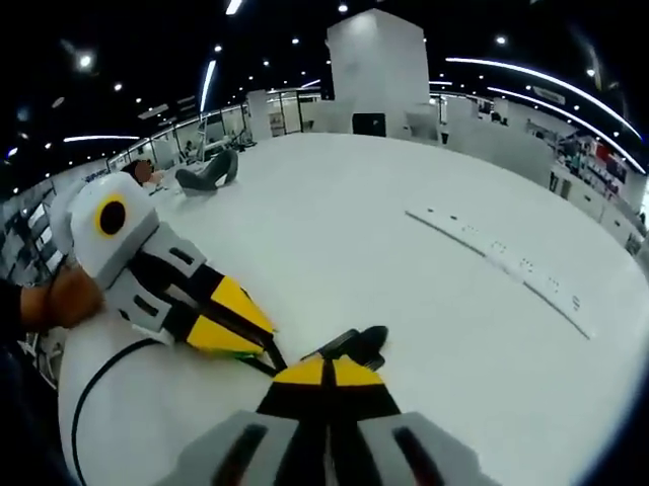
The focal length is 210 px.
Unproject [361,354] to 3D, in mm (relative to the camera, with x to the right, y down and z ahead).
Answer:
(22, 60, 122)

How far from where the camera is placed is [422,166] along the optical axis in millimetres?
452

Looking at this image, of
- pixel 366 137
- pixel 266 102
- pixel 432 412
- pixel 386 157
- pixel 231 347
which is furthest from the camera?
pixel 266 102

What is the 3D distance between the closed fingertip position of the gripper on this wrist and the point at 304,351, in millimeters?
27

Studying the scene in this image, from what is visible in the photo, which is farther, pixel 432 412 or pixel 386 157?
pixel 386 157

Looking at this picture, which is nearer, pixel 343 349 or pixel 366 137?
pixel 343 349

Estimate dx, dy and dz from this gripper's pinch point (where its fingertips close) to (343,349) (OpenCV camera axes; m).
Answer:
(-0.001, 0.003, -0.001)

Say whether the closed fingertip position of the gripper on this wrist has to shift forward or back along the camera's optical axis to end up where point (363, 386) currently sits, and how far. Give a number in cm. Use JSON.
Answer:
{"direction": "back", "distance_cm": 5.3}

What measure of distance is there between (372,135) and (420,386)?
8.666ft

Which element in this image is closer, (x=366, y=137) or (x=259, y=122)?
(x=366, y=137)

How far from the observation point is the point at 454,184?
34.6 centimetres

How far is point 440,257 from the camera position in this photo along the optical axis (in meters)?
0.190

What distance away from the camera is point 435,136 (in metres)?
1.787

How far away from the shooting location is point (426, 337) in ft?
0.422

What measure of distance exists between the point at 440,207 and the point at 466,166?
13.83 inches

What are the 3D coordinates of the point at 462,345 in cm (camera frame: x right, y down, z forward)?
(9.4, 6.0, 11.7)

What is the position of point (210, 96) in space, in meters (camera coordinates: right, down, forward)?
(-3.365, -4.710, 4.186)

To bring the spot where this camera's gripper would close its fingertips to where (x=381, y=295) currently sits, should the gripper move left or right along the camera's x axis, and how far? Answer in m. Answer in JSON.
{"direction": "right", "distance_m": 0.033}

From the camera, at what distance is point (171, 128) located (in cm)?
438.8

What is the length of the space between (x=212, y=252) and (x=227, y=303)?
0.470 ft

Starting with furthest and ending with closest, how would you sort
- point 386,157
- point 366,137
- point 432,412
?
point 366,137
point 386,157
point 432,412

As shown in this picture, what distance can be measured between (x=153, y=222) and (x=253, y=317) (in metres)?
0.115

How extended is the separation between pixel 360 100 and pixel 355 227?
2952 millimetres

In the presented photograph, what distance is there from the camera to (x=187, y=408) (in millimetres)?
95

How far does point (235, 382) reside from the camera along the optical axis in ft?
0.376

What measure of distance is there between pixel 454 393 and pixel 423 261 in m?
0.125

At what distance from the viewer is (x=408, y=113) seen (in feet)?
6.099
